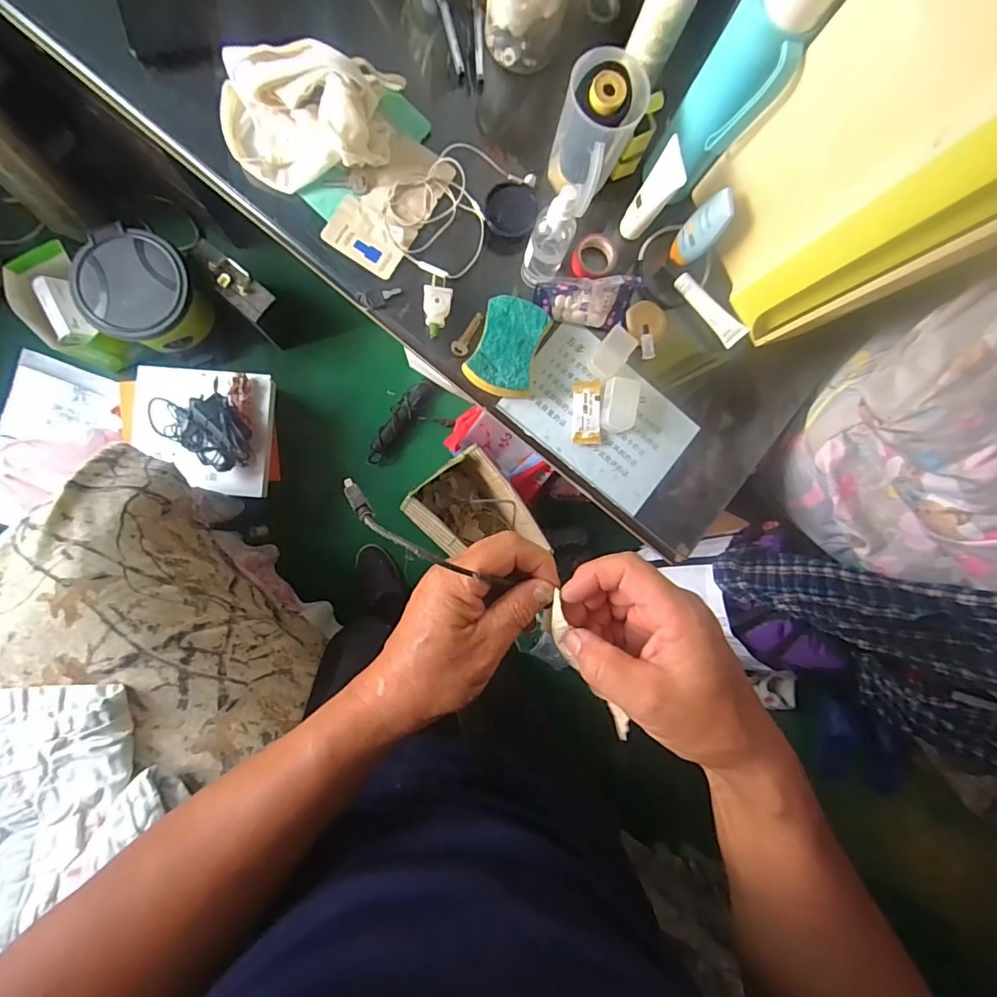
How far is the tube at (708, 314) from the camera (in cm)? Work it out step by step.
Edges: (676, 278), (739, 341)
True span across the line of sight ≈ 10.5 cm
Span in the image = √((739 - 676)² + (341 - 278)²) = 89 px
Focal length ≈ 480 px
Distance from the camera = focal length · true span / span in the image = 480 · 10.5 / 89 = 56.6 cm
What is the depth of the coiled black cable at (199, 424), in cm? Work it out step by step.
Edges: (216, 376), (245, 466)
True span across the line of sight ≈ 20.4 cm
Span in the image = √((245 - 216)² + (466 - 376)²) = 95 px
Distance from the camera = focal length · true span / span in the image = 480 · 20.4 / 95 = 103.1 cm
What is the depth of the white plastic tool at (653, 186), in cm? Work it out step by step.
Edges: (679, 141), (621, 237)
True span across the line of sight ≈ 11.8 cm
Span in the image = √((679 - 621)² + (237 - 141)²) = 112 px
Distance from the camera = focal length · true span / span in the image = 480 · 11.8 / 112 = 50.6 cm
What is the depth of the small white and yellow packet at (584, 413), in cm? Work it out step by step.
Edges: (586, 380), (586, 445)
True span across the line of sight ≈ 7.6 cm
Span in the image = 445 - 380 = 65 px
Distance from the camera = focal length · true span / span in the image = 480 · 7.6 / 65 = 56.1 cm
